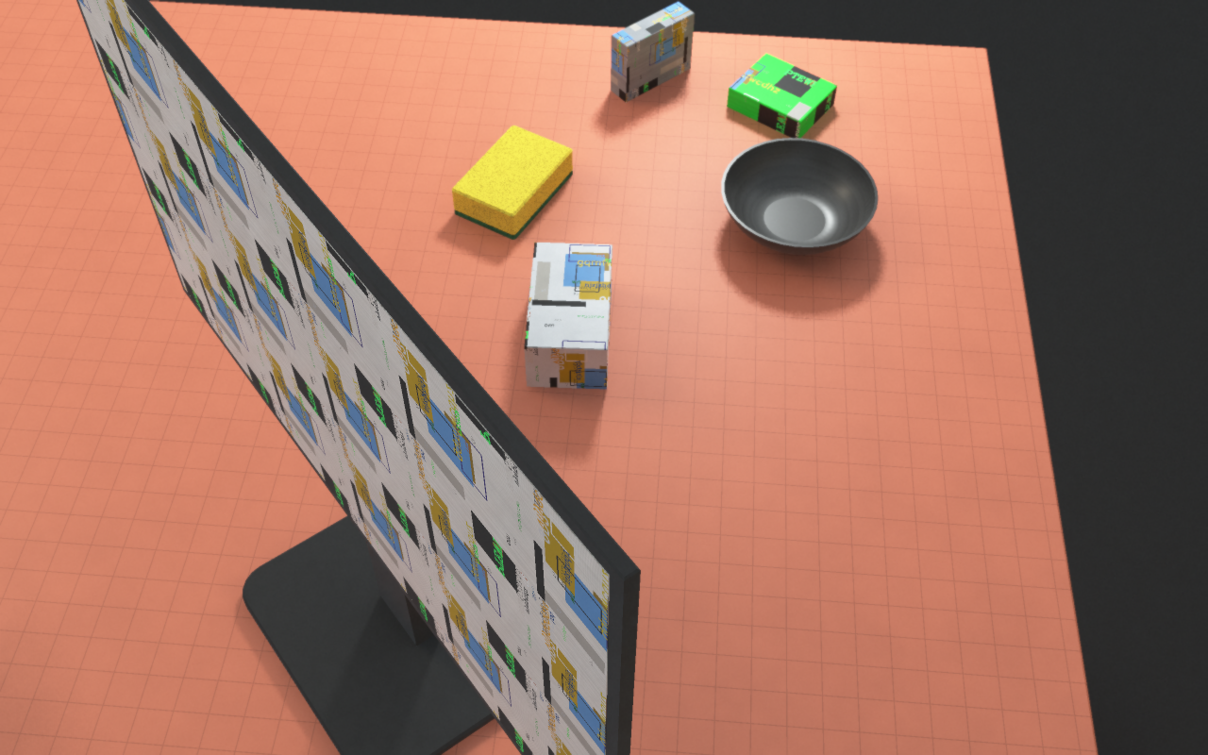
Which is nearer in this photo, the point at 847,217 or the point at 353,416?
the point at 353,416

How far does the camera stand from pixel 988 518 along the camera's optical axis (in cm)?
109.9

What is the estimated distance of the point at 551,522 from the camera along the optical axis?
52.8 cm

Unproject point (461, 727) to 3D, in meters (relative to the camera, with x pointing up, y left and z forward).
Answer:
(-0.261, 0.106, 0.971)

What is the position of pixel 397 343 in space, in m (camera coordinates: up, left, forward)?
(0.016, 0.094, 0.591)

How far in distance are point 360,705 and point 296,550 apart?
0.494 ft

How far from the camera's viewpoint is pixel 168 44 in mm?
686

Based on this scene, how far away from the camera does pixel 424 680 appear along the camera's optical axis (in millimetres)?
994

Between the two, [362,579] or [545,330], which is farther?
[545,330]

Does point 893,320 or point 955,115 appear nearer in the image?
point 893,320

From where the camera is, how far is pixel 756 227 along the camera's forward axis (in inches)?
51.29

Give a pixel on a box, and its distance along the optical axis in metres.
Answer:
(781, 96), 1.393 metres

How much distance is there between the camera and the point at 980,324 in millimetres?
1232

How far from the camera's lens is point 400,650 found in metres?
1.01

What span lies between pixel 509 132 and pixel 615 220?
0.15 m

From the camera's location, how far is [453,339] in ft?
3.99

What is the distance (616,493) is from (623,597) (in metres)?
0.61

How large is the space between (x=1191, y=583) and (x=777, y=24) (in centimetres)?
148.7
